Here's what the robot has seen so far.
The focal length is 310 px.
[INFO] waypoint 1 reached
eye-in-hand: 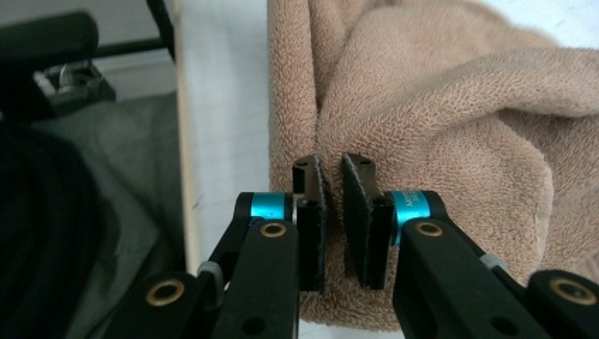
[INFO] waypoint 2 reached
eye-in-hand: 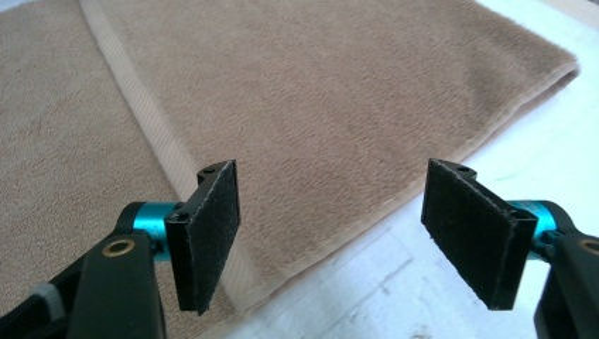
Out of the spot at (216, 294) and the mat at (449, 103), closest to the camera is the spot at (216, 294).
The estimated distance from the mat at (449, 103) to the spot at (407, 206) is 8.9 centimetres.
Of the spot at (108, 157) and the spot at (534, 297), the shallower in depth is the spot at (534, 297).
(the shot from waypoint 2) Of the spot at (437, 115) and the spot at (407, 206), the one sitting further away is the spot at (437, 115).
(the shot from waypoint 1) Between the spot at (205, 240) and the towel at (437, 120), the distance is 16.4 centimetres.
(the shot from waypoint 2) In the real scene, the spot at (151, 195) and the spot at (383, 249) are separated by 13.9 centimetres, point to point.
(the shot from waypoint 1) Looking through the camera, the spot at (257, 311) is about 4.9 centimetres away.
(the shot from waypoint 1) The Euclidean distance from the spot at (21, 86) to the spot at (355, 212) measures 45.2 centimetres.
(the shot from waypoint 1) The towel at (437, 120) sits 11.8 centimetres from the camera.
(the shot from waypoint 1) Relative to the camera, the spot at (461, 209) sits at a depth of 13.3 centimetres.
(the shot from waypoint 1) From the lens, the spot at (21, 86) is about 36.1 centimetres away.
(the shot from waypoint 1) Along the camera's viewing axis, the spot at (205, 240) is 21.1 centimetres out.
